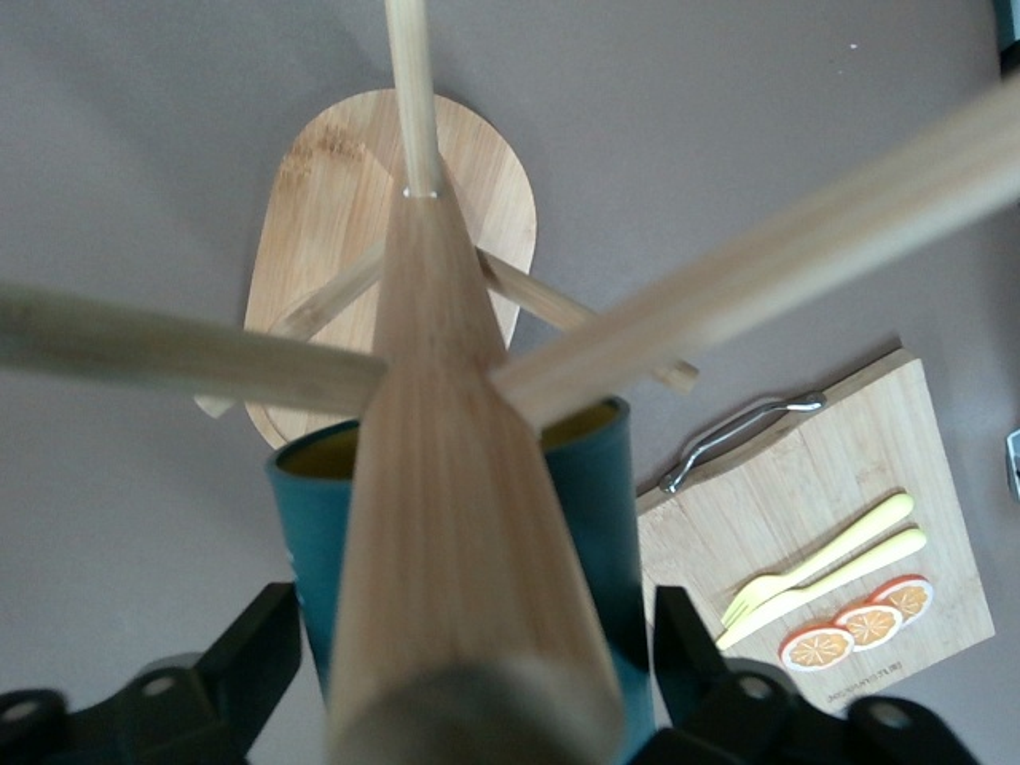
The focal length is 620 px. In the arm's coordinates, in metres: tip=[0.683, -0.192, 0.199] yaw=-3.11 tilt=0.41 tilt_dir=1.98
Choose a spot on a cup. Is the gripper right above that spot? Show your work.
Cup: pixel (595, 526)
Spot straight below the gripper: (436, 339)
Error right in the picture ≈ 0.022 m
Error up in the picture ≈ 0.054 m (as if seen from straight overhead; perspective puts the point's pixel below the landing spot)
Picture right, in the arm's axes = (cos(yaw), sin(yaw)) = (cos(-3.11), sin(-3.11)) = (-1.000, -0.032)
Picture up, in the arm's axes = (-sin(yaw), cos(yaw)) = (0.032, -1.000)
Move = error right · picture right + error up · picture up = 0.022 · (-1.000, -0.032) + 0.054 · (0.032, -1.000) = (-0.020, -0.055) m
Target = tip + move = (0.683, -0.192) + (-0.020, -0.055) = (0.663, -0.247) m
Distance to move = √((-0.020)² + (-0.055)²) = 0.059 m
Lined up (within 0.02 m)? 0.059 ≥ 0.02, so no
